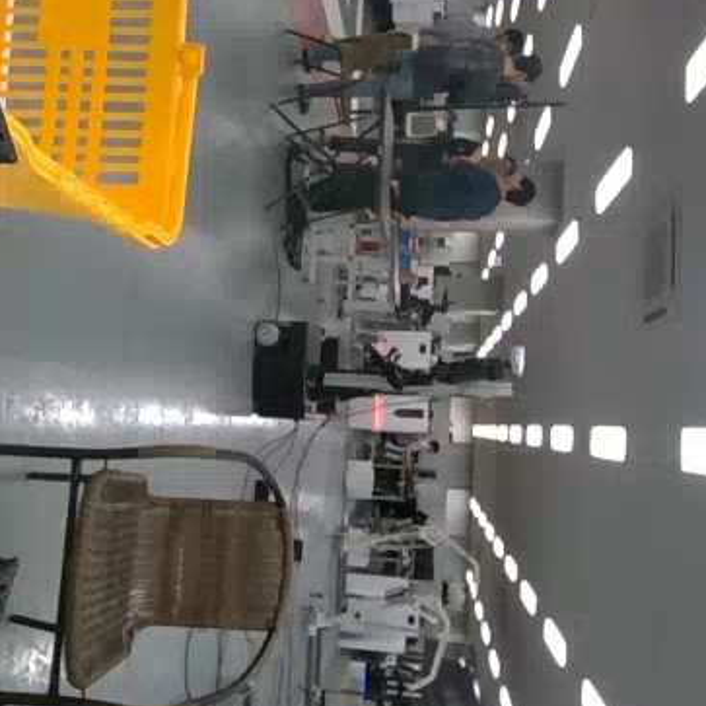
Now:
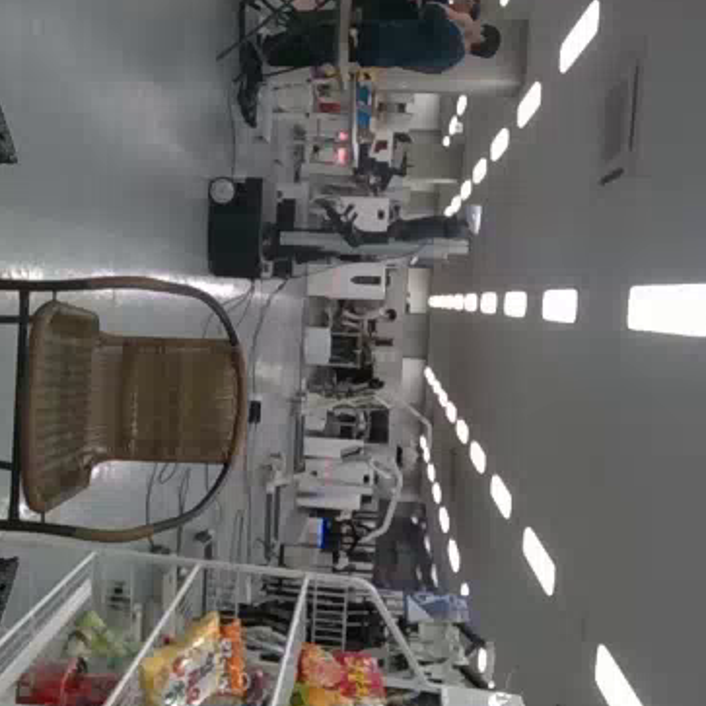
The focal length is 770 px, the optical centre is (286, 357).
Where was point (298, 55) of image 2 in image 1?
[341, 201]
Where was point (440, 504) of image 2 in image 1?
[490, 646]
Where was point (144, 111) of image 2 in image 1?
[195, 263]
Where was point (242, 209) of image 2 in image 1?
[286, 350]
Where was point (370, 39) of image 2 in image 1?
[410, 192]
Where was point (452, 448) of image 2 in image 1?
[500, 585]
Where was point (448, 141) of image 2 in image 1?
[487, 273]
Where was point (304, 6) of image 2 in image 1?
[347, 160]
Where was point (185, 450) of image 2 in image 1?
[229, 615]
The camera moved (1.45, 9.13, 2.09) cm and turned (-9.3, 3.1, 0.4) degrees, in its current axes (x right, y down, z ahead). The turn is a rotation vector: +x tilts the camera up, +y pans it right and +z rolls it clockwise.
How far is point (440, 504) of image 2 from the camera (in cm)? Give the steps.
Same point in image 1: (490, 646)
Lens distortion: small
Corrected for the turn = (490, 646) rotated by (9.3, -3.1, -0.4) degrees = (439, 507)
Parallax in y = 507 − 504 = 3 px, too small to triangulate
Depth by eye ≈ 949.6 cm
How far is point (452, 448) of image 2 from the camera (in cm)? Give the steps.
Same point in image 1: (500, 585)
Lens distortion: small
Corrected for the turn = (500, 585) rotated by (9.3, -3.1, -0.4) degrees = (450, 451)
Parallax in y = 451 − 448 = 3 px, too small to triangulate
Depth by eye ≈ 939.0 cm
